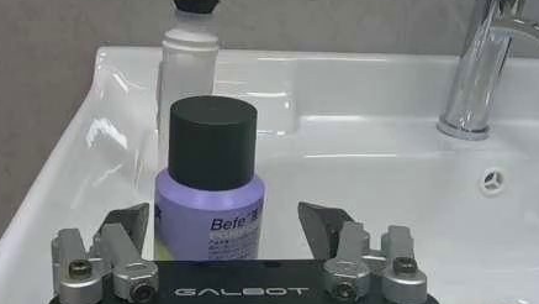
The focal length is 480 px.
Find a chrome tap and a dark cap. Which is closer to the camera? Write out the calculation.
Chrome tap: at (502, 38), depth ≈ 45.3 cm
Dark cap: at (196, 3), depth ≈ 31.7 cm
Comparison: 31.7 < 45.3
Closer: dark cap
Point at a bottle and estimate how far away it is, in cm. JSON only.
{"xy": [211, 185], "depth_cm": 17.7}
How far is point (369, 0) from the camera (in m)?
0.523
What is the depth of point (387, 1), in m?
0.524
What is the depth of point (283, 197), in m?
0.433
